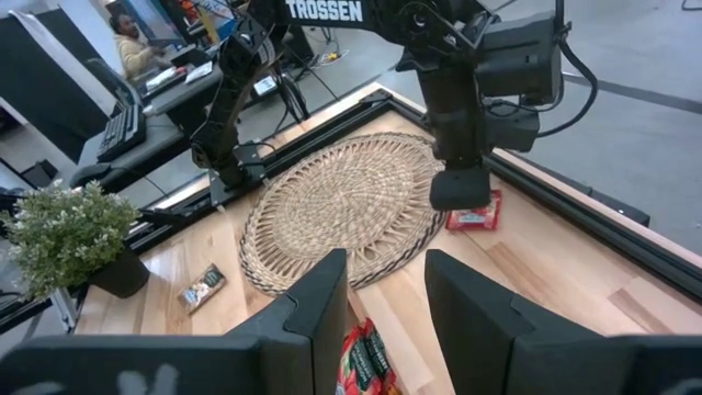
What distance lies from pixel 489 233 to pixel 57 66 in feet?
16.348

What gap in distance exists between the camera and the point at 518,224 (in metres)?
0.436

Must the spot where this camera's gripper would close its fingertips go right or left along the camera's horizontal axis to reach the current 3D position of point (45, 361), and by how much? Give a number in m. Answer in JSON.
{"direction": "left", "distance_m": 0.042}

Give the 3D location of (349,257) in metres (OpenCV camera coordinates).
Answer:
(-0.004, 0.079, 0.495)

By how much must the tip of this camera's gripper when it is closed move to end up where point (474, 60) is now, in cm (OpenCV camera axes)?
(10.2, -14.7, 21.8)

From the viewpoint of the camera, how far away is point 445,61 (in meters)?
0.335

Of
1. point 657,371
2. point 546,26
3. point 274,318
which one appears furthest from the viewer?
point 546,26

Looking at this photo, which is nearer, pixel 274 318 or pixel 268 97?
pixel 274 318

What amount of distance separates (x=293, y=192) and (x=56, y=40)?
5.121 meters

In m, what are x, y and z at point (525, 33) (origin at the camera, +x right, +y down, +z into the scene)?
(0.150, -0.144, 0.306)

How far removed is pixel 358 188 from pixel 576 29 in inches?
106.27

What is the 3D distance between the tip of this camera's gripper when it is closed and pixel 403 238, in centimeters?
38.0

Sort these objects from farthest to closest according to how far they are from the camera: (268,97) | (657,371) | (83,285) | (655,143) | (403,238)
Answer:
(268,97)
(655,143)
(83,285)
(403,238)
(657,371)

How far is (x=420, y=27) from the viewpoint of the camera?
31.5 cm

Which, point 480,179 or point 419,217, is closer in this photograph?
point 480,179

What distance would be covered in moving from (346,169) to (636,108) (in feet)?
5.802

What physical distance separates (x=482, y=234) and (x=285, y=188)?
1.273ft

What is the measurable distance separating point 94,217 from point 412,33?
1.721 feet

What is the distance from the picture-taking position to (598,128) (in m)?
1.697

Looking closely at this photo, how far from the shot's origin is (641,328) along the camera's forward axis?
1.011ft

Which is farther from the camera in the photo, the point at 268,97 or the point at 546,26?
the point at 268,97

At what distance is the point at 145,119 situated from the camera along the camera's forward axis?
3.998 feet

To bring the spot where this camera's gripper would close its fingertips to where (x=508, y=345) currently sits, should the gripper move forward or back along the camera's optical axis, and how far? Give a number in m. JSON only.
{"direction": "back", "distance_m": 0.049}

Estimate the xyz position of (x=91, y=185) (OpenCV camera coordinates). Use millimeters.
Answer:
(-427, -24, 578)

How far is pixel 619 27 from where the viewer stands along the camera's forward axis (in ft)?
7.454

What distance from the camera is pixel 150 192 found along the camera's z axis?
992mm

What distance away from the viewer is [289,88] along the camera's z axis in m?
1.566
